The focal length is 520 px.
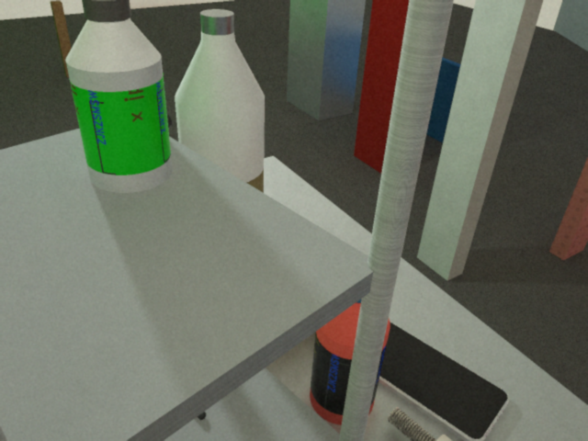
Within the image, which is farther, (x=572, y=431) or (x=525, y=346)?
(x=525, y=346)

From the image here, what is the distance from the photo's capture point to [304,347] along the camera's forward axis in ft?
1.81

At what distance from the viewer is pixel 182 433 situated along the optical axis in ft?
1.45

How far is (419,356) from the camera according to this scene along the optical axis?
53.8 cm

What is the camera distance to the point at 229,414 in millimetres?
460

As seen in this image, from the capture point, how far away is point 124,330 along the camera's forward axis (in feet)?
0.90

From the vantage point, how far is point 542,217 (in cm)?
199.8

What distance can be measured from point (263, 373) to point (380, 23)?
176.7 centimetres

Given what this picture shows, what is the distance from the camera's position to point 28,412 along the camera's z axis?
0.23 meters

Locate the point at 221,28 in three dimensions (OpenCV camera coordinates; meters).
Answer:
(-0.064, -0.172, 0.461)

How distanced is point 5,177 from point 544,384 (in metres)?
0.53

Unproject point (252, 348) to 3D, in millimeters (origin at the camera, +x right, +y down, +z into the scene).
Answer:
(-22, 67, 269)

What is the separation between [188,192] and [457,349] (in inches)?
13.64

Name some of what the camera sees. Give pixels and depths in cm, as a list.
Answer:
- bottle (119, 100): 34.9 cm
- phone (441, 386): 50.8 cm

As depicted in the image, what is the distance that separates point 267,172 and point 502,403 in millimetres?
512

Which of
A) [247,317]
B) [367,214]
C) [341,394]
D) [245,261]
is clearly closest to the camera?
[247,317]

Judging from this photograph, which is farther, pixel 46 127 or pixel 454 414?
pixel 46 127

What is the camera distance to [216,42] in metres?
0.47
